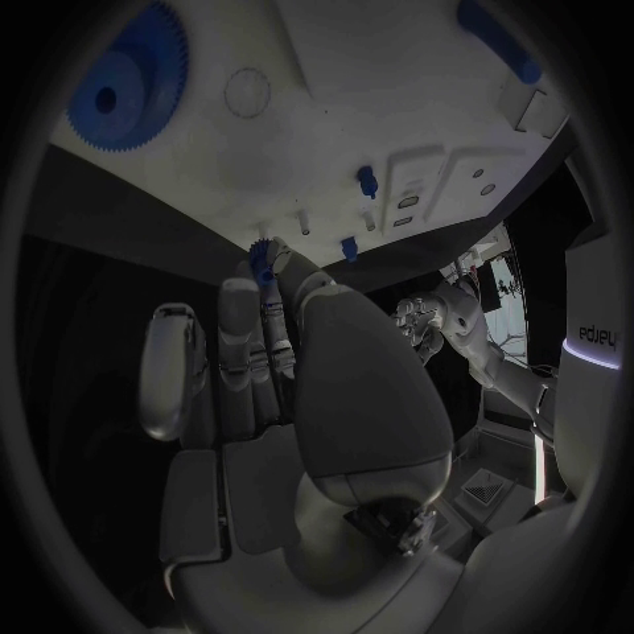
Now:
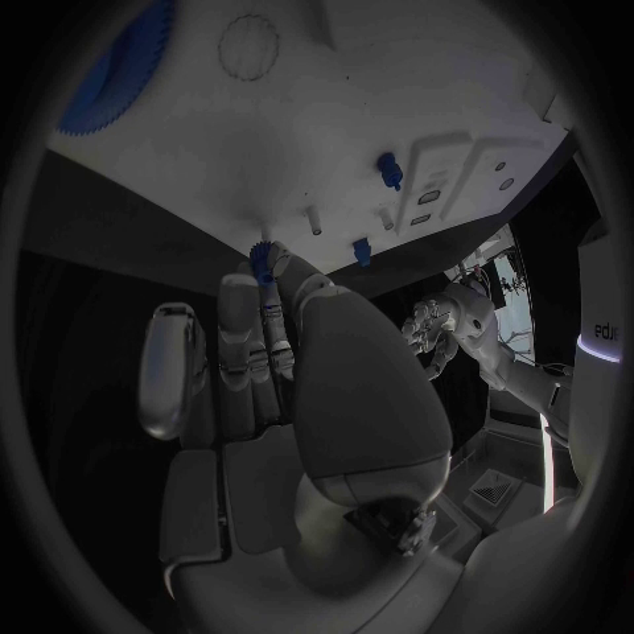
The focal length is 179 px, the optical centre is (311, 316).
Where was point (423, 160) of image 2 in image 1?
[398, 171]
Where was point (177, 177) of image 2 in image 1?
[190, 186]
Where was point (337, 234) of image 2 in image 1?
[326, 234]
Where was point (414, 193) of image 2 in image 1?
[393, 199]
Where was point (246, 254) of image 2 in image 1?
[245, 249]
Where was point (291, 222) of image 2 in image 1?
[283, 223]
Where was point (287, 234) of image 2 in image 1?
[283, 232]
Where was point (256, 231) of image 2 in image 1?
[254, 231]
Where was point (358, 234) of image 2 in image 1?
[345, 233]
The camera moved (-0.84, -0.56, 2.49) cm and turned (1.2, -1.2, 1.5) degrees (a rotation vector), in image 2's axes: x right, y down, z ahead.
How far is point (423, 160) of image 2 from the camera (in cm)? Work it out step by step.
Same point in image 1: (398, 171)
Lens distortion: too large to triangulate
Depth ≈ 9.4 cm
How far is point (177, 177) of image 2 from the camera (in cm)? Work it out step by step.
Same point in image 1: (190, 186)
Lens distortion: too large to triangulate
Depth ≈ 7.0 cm
